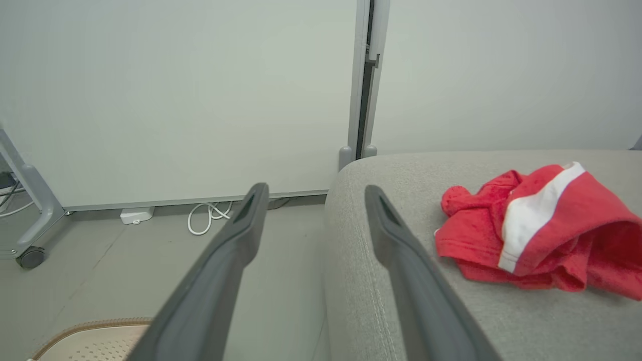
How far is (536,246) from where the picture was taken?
0.615ft

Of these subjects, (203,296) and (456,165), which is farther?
(456,165)

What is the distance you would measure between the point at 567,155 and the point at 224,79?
0.788 m

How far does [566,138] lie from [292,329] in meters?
1.076

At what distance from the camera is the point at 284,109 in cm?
67.3

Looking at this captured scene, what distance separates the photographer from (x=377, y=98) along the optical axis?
0.686 metres

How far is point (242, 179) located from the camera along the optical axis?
0.784 meters

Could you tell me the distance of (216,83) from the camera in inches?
24.31

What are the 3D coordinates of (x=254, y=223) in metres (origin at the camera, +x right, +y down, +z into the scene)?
(-0.023, 0.016, 0.085)

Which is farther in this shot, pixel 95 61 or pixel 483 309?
pixel 95 61

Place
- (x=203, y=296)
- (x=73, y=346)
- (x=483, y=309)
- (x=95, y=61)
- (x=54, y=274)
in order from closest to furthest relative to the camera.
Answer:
(x=203, y=296) → (x=483, y=309) → (x=73, y=346) → (x=95, y=61) → (x=54, y=274)

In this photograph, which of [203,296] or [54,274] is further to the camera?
[54,274]

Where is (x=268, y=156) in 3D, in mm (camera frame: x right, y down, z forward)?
(-155, -68, 748)

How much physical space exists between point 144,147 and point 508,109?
3.578 ft

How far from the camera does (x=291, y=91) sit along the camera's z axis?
2.131 ft

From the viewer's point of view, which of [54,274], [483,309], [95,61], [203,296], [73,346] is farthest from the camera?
[54,274]

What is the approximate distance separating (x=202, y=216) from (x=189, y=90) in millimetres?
428

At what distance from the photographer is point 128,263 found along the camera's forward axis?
2.229 feet

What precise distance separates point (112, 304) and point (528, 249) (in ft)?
2.697

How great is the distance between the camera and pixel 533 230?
0.640ft

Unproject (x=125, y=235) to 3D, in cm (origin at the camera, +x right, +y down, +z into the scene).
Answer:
(-62.5, 18.5, 76.9)

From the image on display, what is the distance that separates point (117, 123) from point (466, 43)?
945mm

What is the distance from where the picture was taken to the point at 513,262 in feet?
0.651
